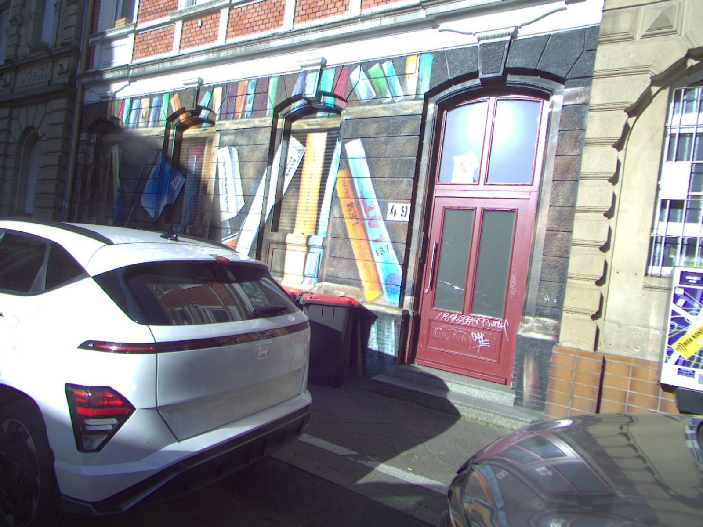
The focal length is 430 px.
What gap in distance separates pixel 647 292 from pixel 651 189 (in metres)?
1.00

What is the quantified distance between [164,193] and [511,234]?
245 inches

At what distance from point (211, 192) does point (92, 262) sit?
5.36 m

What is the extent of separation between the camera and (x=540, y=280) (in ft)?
16.5

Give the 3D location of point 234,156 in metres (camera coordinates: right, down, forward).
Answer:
(-1.95, -1.71, 7.16)

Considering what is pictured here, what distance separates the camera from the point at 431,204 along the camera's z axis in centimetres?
581

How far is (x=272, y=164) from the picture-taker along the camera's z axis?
6.88 metres

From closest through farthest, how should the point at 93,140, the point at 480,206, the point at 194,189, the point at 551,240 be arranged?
the point at 551,240 < the point at 480,206 < the point at 194,189 < the point at 93,140

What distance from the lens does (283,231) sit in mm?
6955

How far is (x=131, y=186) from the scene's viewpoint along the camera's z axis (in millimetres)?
8399

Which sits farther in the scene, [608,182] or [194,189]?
[194,189]

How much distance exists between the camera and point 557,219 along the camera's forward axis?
16.0 feet

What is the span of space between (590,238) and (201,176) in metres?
6.31

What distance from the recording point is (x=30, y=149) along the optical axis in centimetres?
1061

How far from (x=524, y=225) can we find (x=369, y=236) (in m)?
1.91

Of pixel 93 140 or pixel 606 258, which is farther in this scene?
pixel 93 140

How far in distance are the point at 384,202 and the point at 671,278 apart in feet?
10.5

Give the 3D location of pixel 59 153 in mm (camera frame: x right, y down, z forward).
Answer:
(-6510, -2372, 9342)

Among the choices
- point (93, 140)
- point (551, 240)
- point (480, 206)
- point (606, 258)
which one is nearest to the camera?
point (606, 258)

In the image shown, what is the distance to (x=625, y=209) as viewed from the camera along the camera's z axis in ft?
15.2

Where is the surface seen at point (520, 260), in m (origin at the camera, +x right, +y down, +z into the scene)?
(2.01, -0.03, 5.32)

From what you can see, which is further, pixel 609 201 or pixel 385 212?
pixel 385 212

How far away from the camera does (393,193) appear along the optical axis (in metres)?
5.76
